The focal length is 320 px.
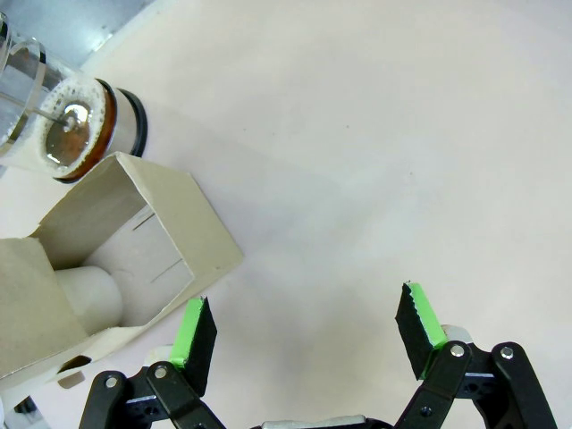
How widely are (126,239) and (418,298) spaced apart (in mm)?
242

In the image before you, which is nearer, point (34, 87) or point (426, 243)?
point (34, 87)

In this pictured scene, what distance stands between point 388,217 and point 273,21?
0.643 feet

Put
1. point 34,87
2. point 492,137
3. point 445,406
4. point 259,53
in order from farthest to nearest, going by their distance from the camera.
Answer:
point 259,53, point 492,137, point 34,87, point 445,406

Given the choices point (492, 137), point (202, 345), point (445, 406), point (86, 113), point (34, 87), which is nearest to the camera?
point (445, 406)

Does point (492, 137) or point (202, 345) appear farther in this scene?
point (492, 137)

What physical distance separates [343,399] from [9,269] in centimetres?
25.2

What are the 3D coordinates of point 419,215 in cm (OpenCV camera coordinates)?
(9.9, -0.3, 22.7)

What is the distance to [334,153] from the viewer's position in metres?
0.24

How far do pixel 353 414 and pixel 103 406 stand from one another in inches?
8.44

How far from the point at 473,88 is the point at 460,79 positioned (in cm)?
1.3

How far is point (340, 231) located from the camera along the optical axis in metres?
0.24

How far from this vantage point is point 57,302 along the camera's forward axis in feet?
0.52

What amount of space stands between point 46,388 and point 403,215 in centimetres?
43.2

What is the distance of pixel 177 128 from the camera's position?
261 mm

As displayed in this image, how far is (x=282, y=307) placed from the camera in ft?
0.79

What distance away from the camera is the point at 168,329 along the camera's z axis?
25.3 cm

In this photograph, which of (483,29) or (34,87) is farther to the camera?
(483,29)

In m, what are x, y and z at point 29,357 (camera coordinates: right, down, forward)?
(-0.128, 0.069, 0.114)

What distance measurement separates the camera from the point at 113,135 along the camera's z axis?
0.747 ft

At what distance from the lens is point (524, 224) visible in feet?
0.69

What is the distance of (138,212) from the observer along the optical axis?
0.26 meters

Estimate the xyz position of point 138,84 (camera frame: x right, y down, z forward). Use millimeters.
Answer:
(-142, -129, 271)
